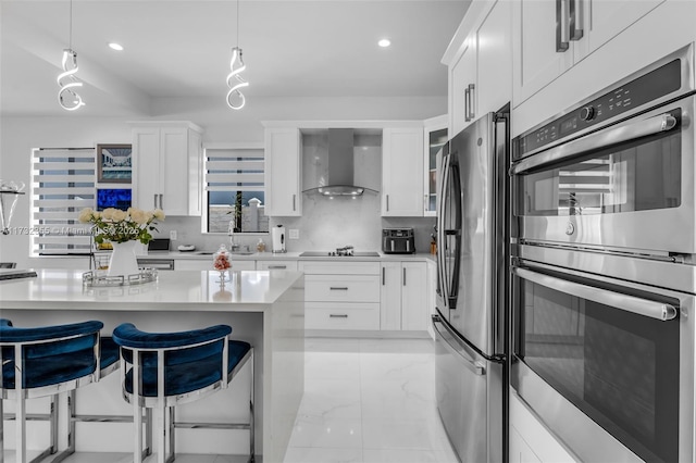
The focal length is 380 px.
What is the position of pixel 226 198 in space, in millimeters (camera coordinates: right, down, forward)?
(-1584, -433, 4965)

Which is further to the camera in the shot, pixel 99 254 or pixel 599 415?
pixel 99 254

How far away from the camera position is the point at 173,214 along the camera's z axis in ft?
14.9

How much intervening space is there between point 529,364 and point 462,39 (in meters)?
1.85

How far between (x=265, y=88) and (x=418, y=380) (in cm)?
362

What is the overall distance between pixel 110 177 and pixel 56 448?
3659 mm

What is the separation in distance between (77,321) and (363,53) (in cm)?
315

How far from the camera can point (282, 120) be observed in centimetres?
479

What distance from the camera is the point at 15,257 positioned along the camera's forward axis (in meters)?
4.96

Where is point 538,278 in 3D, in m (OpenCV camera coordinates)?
(0.64, 0.16, 1.27)

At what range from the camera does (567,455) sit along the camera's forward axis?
3.83 ft

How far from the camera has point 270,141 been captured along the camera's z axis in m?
4.43

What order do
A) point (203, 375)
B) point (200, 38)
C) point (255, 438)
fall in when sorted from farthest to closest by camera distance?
point (200, 38) → point (255, 438) → point (203, 375)

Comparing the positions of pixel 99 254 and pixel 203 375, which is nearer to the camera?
pixel 203 375

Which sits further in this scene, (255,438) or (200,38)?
(200,38)

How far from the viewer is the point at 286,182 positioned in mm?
4465

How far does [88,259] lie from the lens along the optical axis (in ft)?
15.3

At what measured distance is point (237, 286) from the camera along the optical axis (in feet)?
7.06

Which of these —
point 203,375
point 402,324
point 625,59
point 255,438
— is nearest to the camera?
point 625,59

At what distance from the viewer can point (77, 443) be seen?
2.13m

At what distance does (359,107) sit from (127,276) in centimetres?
346

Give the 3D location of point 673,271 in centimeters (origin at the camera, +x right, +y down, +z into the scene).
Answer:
(66, 8, 77)

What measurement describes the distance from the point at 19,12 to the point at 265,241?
9.96 feet
